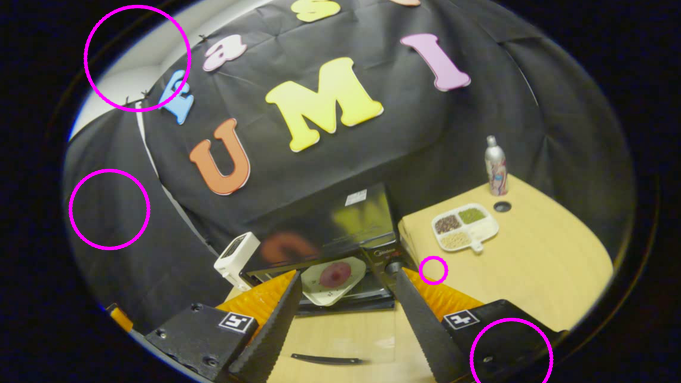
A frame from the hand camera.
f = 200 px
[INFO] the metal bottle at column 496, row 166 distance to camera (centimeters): 40.1
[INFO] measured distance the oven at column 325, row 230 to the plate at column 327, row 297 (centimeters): 16.0
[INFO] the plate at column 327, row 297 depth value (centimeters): 33.6
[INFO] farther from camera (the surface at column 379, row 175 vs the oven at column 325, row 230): surface at column 379, row 175
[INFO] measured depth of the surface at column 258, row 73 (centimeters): 57.2
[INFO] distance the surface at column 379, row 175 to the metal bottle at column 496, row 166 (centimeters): 40.1
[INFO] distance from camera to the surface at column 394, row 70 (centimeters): 52.9
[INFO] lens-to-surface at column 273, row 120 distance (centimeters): 63.2
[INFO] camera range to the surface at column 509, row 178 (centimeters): 47.7
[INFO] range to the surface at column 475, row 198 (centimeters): 50.4
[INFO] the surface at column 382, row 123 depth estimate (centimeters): 60.5
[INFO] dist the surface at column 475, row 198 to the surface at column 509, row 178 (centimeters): 18.3
